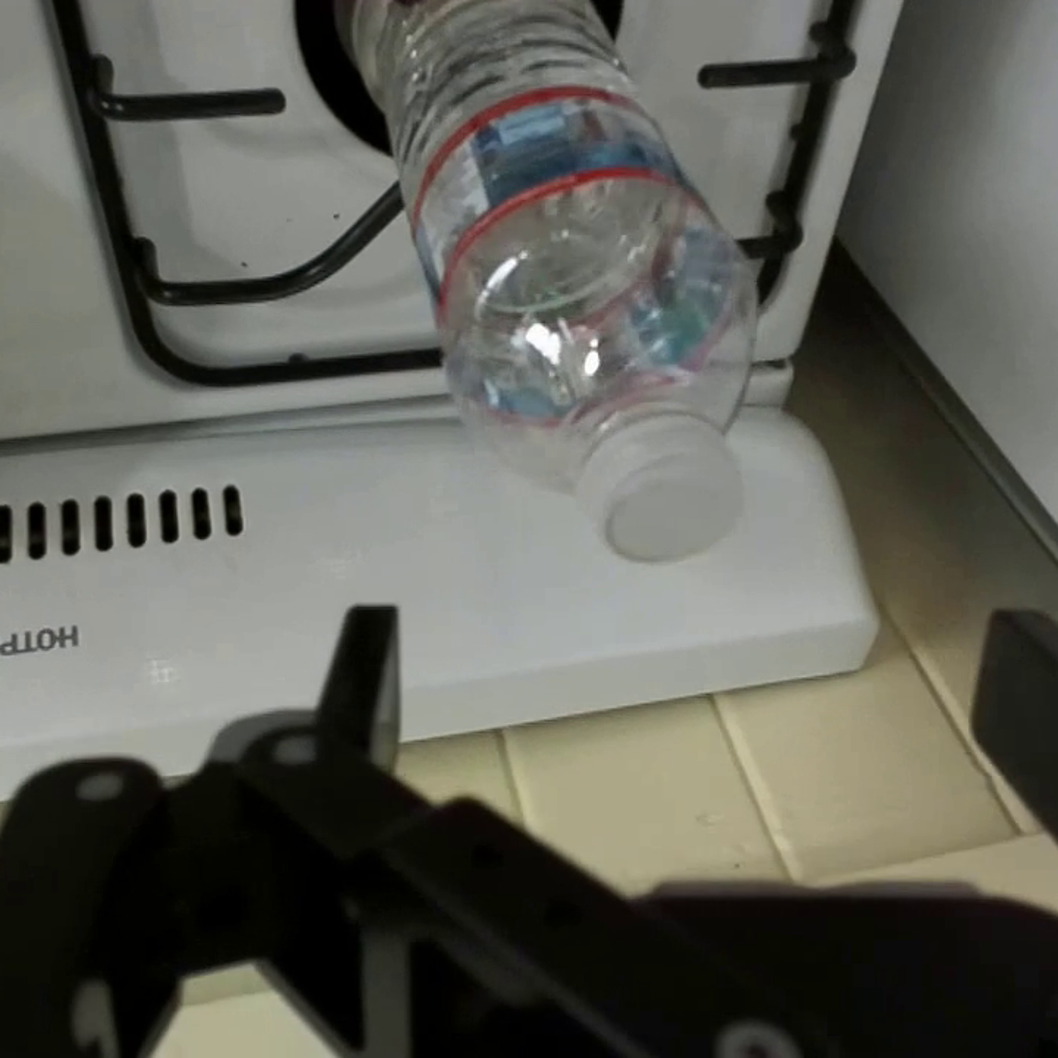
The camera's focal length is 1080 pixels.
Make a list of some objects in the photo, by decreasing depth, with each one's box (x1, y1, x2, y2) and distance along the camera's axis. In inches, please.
black stove grate: [48, 0, 857, 386], 11.8 in
clear plastic bottle: [339, 0, 757, 561], 8.3 in

